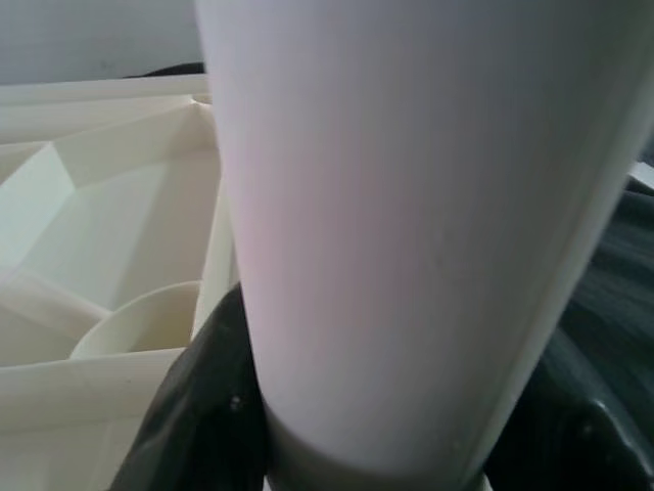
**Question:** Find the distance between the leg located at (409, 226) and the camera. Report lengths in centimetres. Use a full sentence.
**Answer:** The distance from the camera to the leg located at (409, 226) is 4.6 cm.

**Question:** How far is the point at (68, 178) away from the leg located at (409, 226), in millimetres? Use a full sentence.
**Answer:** distance from the point at (68, 178) to the leg located at (409, 226) is roughly 299 mm

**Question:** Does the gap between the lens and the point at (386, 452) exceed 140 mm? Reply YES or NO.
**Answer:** NO

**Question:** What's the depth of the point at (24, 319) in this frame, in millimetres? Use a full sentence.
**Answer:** The depth of the point at (24, 319) is 173 mm.

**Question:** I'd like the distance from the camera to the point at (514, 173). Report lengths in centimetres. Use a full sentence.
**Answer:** The point at (514, 173) appears at a camera distance of 4.2 cm.

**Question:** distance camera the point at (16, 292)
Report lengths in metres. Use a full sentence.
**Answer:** The point at (16, 292) appears at a camera distance of 0.190 m.

